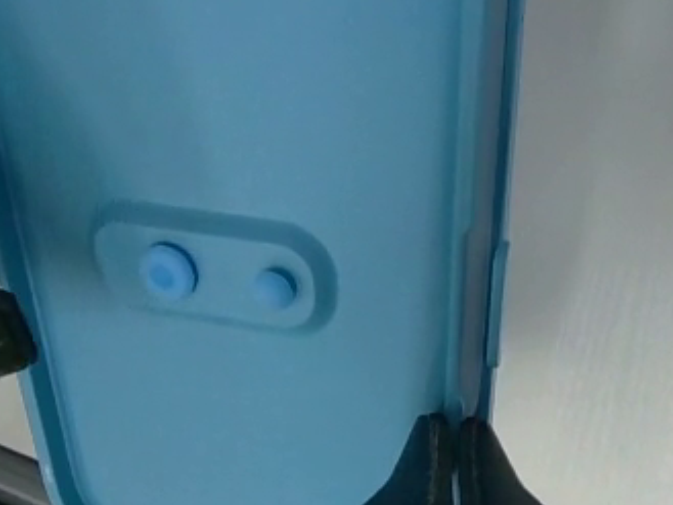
the spot at pixel (356, 97) depth from viewpoint ... 5 inches
the spot at pixel (84, 418) depth from viewpoint ... 7 inches
the spot at pixel (379, 360) depth from viewpoint ... 6 inches
the spot at pixel (530, 144) depth from viewpoint ... 9 inches
the spot at pixel (250, 338) depth from viewpoint ... 6 inches
the spot at pixel (592, 182) depth from viewpoint ... 9 inches
the spot at pixel (250, 338) → the spot at pixel (84, 418) length ... 2 inches
